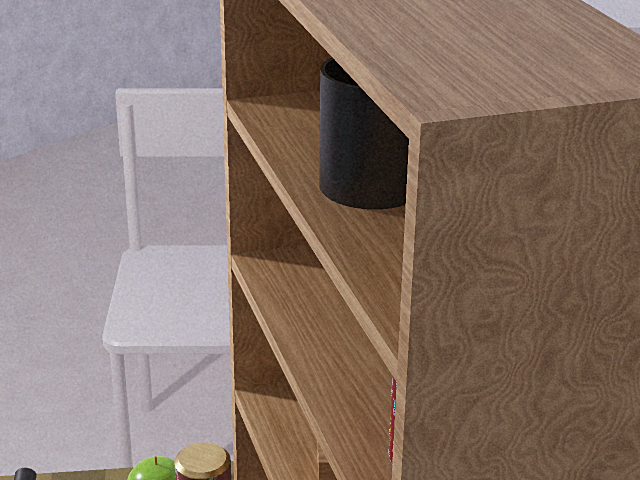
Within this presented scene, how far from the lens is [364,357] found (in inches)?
37.29

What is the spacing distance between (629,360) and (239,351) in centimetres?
51.1

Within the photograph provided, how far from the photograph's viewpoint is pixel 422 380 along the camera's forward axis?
0.667 meters

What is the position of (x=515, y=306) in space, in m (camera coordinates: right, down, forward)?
(0.109, 0.037, 0.662)

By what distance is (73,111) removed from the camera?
4.435 metres

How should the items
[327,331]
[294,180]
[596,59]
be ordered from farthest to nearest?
[327,331]
[294,180]
[596,59]

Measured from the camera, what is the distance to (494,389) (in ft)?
2.251

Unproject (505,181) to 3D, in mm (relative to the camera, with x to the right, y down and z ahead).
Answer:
(97, -31, 621)

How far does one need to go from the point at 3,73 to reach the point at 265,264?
10.853 ft

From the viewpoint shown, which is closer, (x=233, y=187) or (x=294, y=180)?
(x=294, y=180)

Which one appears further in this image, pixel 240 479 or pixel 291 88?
pixel 240 479

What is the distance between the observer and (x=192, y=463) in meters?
1.115

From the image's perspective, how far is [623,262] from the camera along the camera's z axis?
0.671m

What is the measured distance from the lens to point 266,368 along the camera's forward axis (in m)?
1.164

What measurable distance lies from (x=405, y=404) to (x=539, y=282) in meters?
0.102

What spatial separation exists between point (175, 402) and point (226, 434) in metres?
0.189

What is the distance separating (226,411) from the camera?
2.978 metres

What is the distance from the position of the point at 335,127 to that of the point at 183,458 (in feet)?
1.424

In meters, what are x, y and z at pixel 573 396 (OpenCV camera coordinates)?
(0.151, 0.093, 0.708)

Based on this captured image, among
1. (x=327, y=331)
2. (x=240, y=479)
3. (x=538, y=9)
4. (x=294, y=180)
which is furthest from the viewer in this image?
(x=240, y=479)

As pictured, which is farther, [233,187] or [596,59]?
[233,187]

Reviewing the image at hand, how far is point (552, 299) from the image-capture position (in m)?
0.668

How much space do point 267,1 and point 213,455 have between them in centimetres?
42.9
